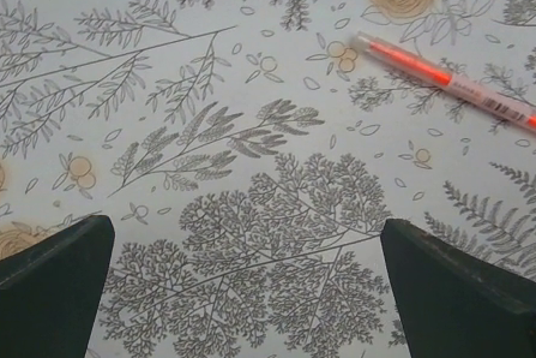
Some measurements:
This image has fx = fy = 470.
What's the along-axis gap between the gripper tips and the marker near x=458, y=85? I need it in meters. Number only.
0.109

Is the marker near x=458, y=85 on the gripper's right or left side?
right

